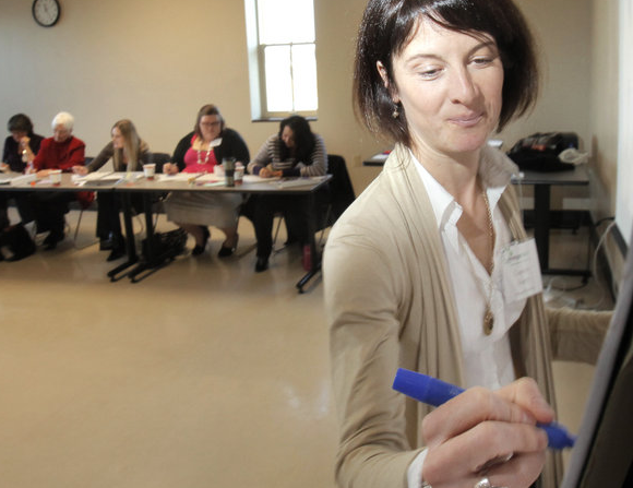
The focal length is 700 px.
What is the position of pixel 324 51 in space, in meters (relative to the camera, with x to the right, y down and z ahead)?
(0.08, -1.94, 7.17)

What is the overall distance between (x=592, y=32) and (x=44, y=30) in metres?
5.98

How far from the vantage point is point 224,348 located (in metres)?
3.93

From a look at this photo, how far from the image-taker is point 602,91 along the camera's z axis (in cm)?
518

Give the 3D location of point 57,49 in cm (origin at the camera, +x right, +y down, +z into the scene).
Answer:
(-302, -226, 821)

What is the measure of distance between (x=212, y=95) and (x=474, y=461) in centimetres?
759

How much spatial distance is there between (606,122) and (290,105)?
12.4 feet

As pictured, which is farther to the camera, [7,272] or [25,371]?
[7,272]

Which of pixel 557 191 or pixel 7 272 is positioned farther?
pixel 557 191

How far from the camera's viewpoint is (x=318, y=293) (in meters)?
4.93

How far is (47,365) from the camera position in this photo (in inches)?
149

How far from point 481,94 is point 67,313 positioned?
425 centimetres

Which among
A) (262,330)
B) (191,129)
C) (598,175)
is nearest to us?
(262,330)

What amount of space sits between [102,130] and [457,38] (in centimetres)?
792

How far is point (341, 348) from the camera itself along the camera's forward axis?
0.75 meters

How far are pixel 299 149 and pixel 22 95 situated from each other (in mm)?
4527

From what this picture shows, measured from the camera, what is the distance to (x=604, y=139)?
16.2 ft

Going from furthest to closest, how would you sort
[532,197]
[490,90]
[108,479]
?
[532,197], [108,479], [490,90]

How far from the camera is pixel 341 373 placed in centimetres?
74

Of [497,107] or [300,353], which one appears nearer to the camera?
[497,107]

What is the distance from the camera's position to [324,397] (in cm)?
332

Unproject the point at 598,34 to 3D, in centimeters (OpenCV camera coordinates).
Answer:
(219, -162, 551)

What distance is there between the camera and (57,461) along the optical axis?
9.34ft
